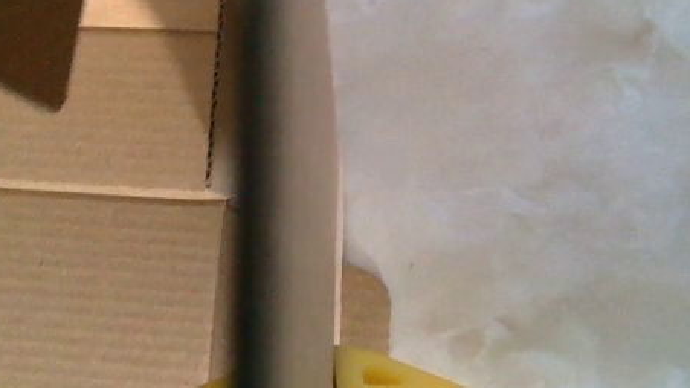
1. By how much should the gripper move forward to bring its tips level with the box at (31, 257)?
7.1 cm
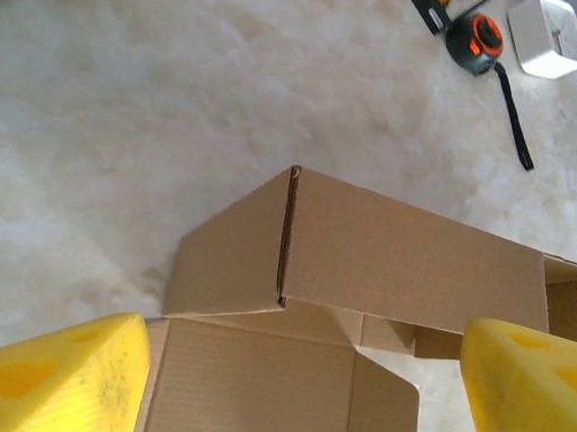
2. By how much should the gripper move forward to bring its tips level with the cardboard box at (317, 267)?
6.3 cm
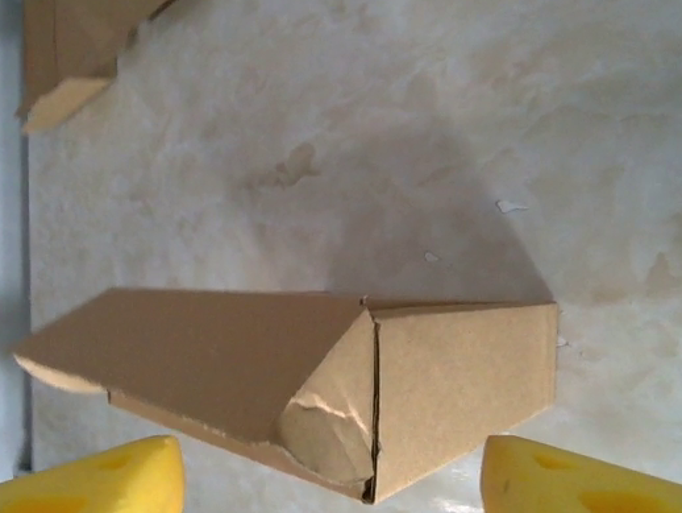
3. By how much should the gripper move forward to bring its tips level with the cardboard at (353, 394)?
3.7 cm
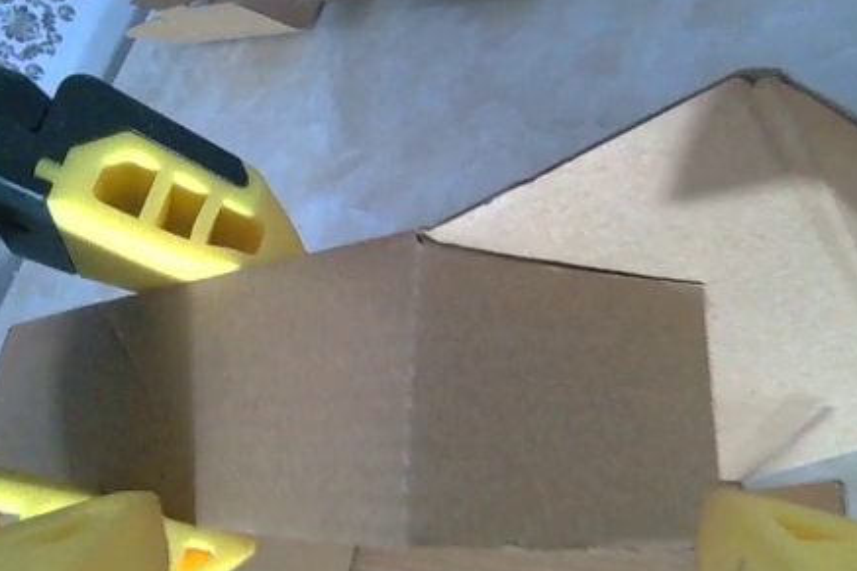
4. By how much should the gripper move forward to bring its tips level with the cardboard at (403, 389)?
2.7 cm
